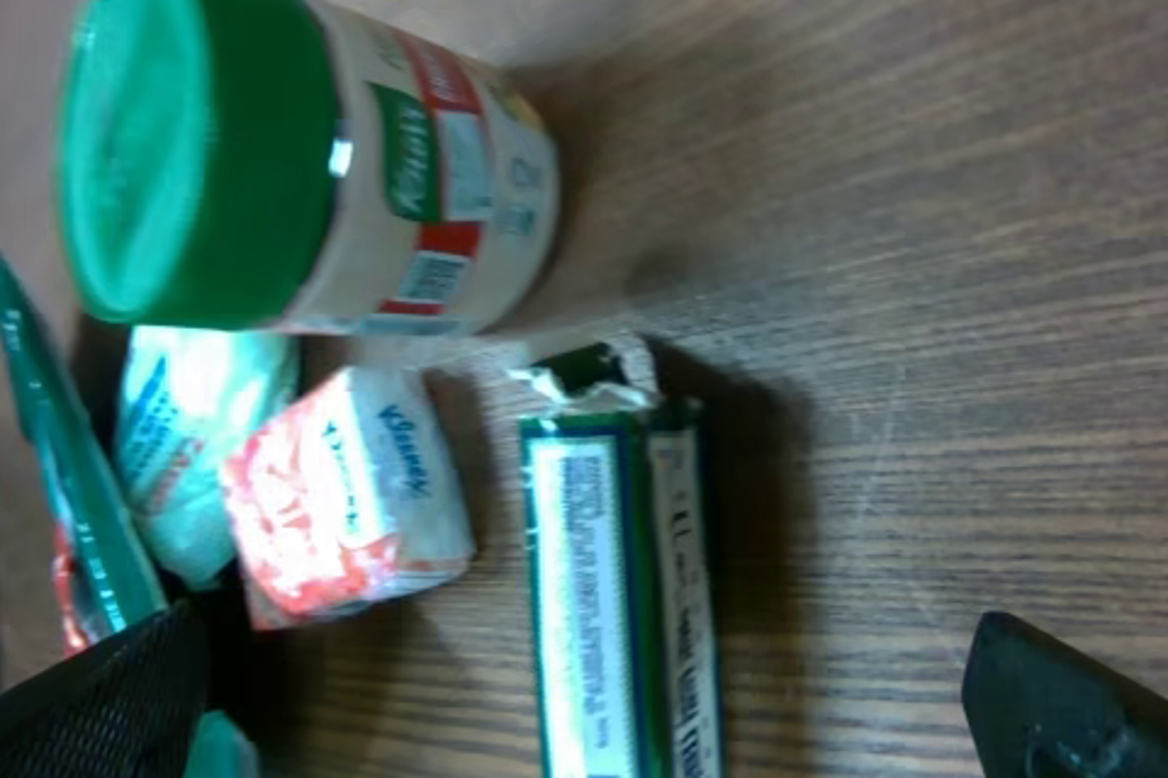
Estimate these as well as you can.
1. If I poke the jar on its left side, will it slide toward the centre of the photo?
Yes
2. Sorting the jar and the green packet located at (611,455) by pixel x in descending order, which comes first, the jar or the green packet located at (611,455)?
The green packet
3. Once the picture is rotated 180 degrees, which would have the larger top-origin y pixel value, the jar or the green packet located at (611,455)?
The jar
